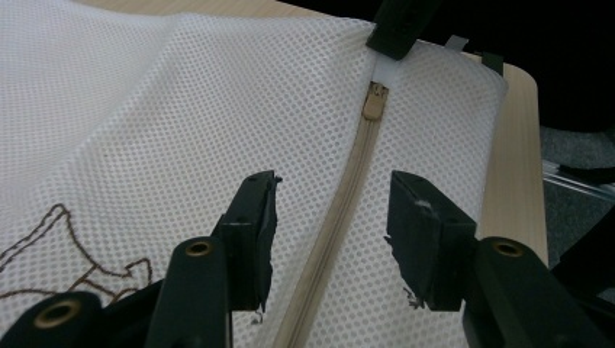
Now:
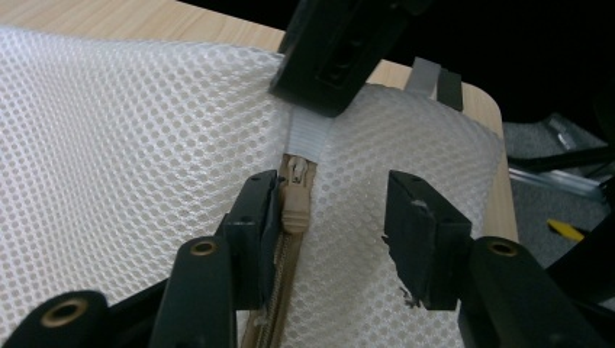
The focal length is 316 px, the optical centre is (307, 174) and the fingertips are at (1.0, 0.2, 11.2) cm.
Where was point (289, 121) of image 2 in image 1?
[373, 61]
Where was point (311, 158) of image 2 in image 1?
[385, 85]
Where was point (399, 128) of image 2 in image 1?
[439, 68]
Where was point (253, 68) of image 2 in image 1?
[359, 30]
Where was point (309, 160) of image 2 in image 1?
[384, 86]
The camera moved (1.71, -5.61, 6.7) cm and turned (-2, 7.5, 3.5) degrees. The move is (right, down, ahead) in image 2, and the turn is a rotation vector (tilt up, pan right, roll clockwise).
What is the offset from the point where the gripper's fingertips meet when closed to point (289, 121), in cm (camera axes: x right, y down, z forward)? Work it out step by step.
Same point in image 1: (373, 61)
Lens distortion: small
Without the rotation = (373, 61) rotated by (2, -7.5, -3.5) degrees = (324, 48)
Parallax in y = 48 − 121 = -73 px
Pixels from centre = 48 − 174 = -126 px
Depth = (focal length × move down − pixels from centre × move ahead) ÷ parallax = (316 × (-5.61) − (-126) × 6.7) ÷ (-73) = (-1772.76 − (-844.2)) ÷ (-73) = -928.56 ÷ (-73) = 12.7 cm
Right of the camera = (x − centre x) × depth ÷ focal length = (289 − 307) × 12.7 ÷ 316 = -0.7 cm
Down from the camera = (y − centre y) × depth ÷ focal length = (121 − 174) × 12.7 ÷ 316 = -2.1 cm
From the fingertips = (right, down, depth) − fingertips = (-0.7, -2.1, 12.7) − (1.0, 0.2, 11.2) = (-1.7, -2.3, 1.5) cm
Would the fingertips close on that exact spot? no
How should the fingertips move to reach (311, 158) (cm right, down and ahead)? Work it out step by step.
Same point in image 1: (385, 85)
Lens distortion: small
Without the rotation = (385, 85) rotated by (2, -7.5, -3.5) degrees = (337, 72)
Parallax in y = 72 − 158 = -86 px
Pixels from centre = 72 − 174 = -102 px
Depth = (focal length × move down − pixels from centre × move ahead) ÷ parallax = (316 × (-5.61) − (-102) × 6.7) ÷ (-86) = (-1772.76 − (-683.4)) ÷ (-86) = -1089.36 ÷ (-86) = 12.7 cm
Right of the camera = (x − centre x) × depth ÷ focal length = (311 − 307) × 12.7 ÷ 316 = 0.2 cm
Down from the camera = (y − centre y) × depth ÷ focal length = (158 − 174) × 12.7 ÷ 316 = -0.6 cm
From the fingertips = (right, down, depth) − fingertips = (0.2, -0.6, 12.7) − (1.0, 0.2, 11.2) = (-0.8, -0.8, 1.5) cm
Would the fingertips close on that exact spot? no
